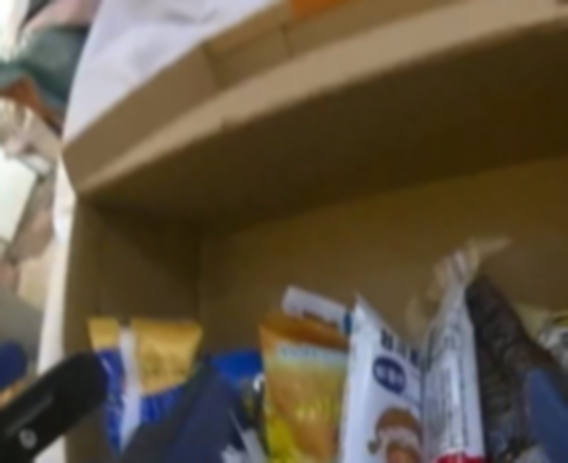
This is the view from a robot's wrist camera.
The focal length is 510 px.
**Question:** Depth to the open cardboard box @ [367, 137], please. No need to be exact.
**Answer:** Estimated at 22 cm.

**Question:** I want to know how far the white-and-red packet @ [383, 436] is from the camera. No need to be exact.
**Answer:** 16 cm or so.

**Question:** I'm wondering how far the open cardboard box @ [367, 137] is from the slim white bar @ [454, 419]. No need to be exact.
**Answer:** Roughly 12 cm.

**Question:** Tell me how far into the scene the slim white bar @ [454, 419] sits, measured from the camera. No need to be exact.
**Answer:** It's roughly 16 cm from the lens.

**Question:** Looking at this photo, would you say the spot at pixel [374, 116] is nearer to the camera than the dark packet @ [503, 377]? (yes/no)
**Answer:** No

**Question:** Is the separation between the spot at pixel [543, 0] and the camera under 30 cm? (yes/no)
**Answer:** Yes

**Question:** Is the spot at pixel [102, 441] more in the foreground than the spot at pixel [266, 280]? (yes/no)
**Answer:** Yes

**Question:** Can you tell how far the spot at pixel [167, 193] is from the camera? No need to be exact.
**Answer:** 28 cm.

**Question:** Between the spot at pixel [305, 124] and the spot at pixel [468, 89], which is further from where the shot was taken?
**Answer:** That's the spot at pixel [305, 124].

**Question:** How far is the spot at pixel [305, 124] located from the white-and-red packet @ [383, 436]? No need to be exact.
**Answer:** My estimate is 12 cm.

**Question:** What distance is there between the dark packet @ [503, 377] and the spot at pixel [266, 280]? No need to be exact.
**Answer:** Looks like 17 cm.

